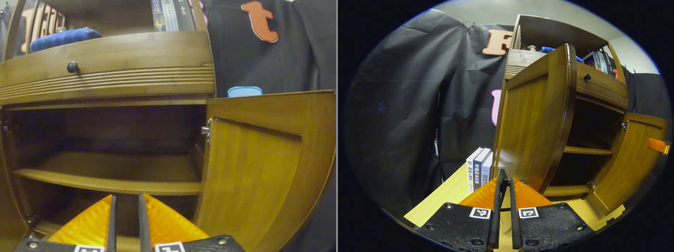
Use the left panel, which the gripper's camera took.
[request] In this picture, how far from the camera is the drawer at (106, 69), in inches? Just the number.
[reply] 12.2
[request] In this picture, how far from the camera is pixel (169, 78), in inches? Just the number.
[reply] 12.4
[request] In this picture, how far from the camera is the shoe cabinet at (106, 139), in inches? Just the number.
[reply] 25.6
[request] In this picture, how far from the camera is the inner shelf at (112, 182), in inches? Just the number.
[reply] 15.6
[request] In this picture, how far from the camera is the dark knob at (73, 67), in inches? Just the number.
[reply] 11.6
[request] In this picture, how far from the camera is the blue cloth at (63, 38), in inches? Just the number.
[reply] 12.6
